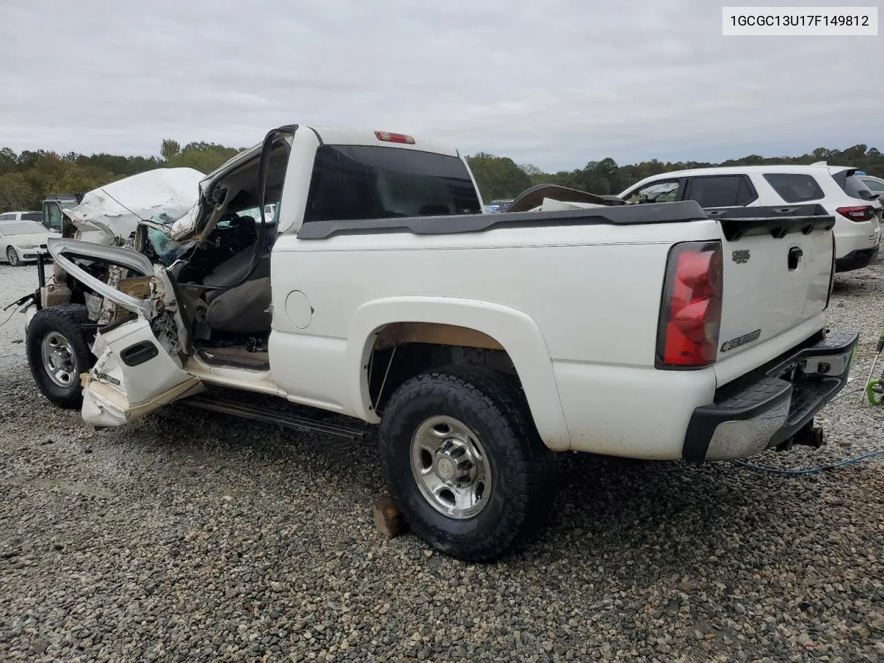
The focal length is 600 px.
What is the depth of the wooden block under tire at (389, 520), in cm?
301.8
